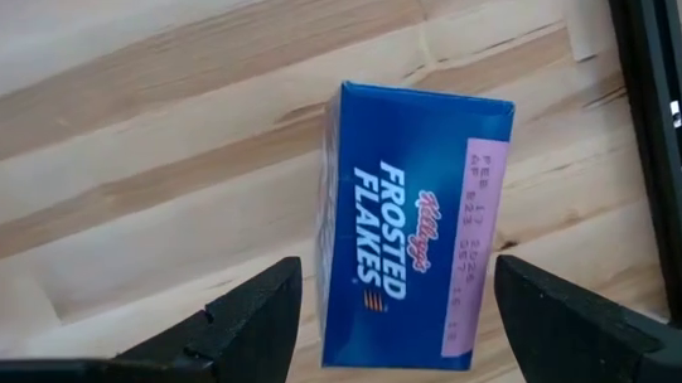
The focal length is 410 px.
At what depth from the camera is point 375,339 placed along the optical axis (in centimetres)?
10.0

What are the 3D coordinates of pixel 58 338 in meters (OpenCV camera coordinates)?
(-0.149, 0.078, 0.223)

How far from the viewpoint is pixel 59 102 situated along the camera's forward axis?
0.206 metres

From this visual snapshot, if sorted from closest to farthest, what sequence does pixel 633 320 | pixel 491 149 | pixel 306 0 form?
pixel 633 320
pixel 491 149
pixel 306 0

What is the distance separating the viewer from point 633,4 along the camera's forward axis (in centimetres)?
20.5

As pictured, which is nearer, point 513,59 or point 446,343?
point 446,343

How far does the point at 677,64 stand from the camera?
202mm

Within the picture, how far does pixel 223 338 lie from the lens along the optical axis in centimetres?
6.5

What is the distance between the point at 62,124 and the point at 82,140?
0.012 m

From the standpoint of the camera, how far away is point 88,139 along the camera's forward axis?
21.0cm

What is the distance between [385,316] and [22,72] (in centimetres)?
21.2

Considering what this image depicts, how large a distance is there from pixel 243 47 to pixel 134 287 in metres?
0.138

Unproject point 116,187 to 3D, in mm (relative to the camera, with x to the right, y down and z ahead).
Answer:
(-113, -2, 214)

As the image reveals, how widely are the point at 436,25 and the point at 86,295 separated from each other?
0.232 metres

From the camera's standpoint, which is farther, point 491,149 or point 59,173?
point 59,173

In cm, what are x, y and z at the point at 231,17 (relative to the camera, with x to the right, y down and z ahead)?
(-5.3, -8.6, 20.6)

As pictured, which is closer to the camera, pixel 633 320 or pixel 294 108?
pixel 633 320

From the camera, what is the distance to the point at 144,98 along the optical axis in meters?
0.209

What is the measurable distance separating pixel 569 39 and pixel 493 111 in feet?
0.537

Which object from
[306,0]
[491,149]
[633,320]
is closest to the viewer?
[633,320]

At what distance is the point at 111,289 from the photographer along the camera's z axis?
0.724ft

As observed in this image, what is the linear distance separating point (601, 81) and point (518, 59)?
51mm

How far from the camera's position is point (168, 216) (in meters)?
0.217
